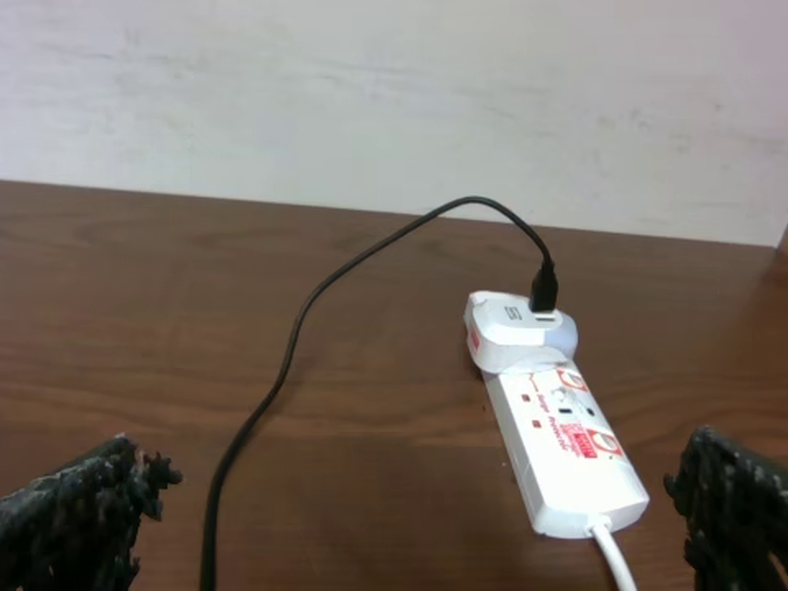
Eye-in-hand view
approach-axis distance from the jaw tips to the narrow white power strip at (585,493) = 0.14 m
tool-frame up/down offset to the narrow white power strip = 0.14 m down
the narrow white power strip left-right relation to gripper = Right
